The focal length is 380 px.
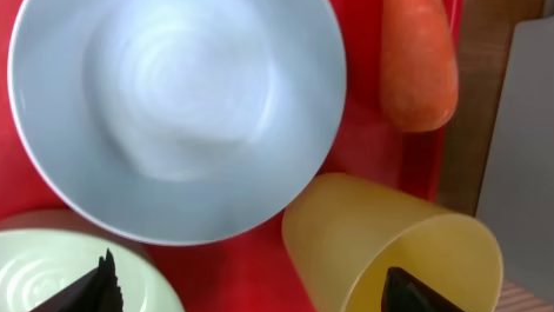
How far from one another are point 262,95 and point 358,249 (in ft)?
0.289

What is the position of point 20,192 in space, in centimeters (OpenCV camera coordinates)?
(-11.8, 1.7, 16.7)

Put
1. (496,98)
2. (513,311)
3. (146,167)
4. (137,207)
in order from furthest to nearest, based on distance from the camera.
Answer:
(513,311) → (496,98) → (146,167) → (137,207)

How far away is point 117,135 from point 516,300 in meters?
0.327

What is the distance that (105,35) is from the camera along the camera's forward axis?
156 mm

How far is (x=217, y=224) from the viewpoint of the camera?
0.518ft

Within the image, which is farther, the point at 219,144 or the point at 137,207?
the point at 219,144

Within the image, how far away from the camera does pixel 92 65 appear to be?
15.7 centimetres

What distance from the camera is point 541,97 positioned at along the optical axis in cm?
22.7

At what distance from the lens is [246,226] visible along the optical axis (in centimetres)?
15.5

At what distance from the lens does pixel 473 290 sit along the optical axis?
0.548 feet

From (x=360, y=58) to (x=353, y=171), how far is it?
0.064 metres

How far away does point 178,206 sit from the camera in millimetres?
164

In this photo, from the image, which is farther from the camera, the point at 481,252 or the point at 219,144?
the point at 219,144

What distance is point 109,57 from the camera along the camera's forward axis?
0.160 meters

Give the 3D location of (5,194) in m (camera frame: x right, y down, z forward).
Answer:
(-0.124, 0.018, 0.165)

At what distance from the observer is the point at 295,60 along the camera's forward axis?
0.171m

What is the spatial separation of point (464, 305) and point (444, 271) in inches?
0.61

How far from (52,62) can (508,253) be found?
0.911 ft

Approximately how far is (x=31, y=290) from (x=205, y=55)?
14.2 centimetres

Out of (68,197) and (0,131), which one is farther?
(0,131)

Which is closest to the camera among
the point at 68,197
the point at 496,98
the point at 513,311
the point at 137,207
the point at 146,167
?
the point at 68,197

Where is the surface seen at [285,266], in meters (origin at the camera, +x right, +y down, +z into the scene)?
(0.004, 0.065, 0.227)
